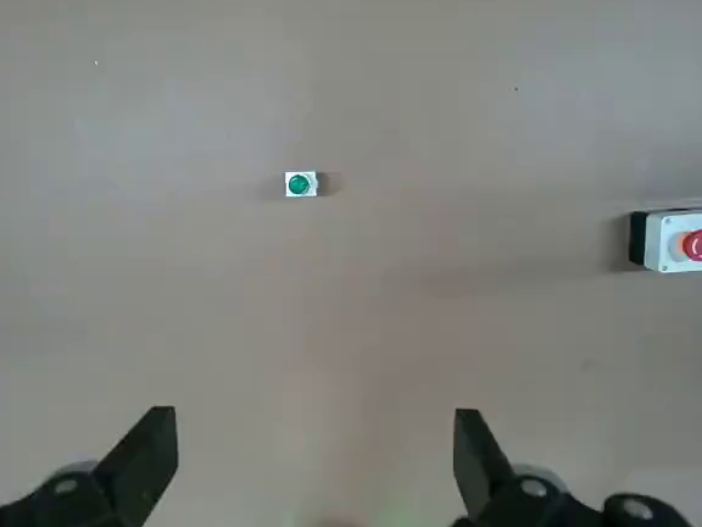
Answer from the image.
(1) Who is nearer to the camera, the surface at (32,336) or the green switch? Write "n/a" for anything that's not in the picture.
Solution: The green switch.
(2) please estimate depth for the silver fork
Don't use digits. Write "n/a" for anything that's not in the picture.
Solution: n/a
